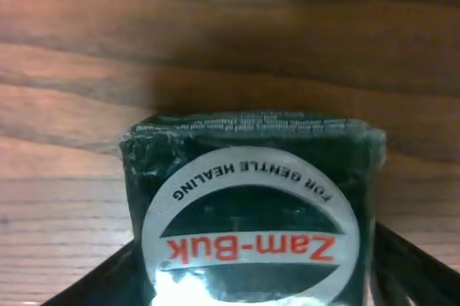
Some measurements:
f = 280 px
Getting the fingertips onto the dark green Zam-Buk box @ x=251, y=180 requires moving zero centimetres left, four centimetres up and one centimetre back.
